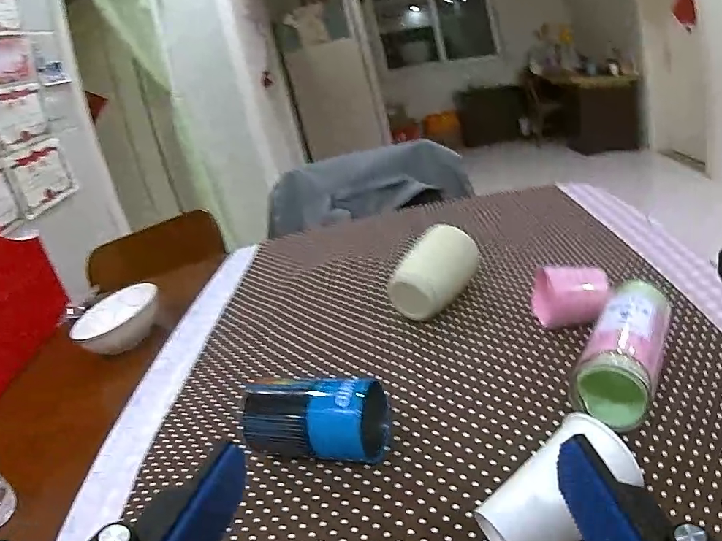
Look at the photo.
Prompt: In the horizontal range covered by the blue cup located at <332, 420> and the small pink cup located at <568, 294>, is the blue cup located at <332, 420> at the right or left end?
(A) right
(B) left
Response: (B)

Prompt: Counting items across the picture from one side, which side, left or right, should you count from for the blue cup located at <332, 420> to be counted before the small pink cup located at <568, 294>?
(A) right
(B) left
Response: (B)

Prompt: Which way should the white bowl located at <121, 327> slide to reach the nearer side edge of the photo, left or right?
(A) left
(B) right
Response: (A)

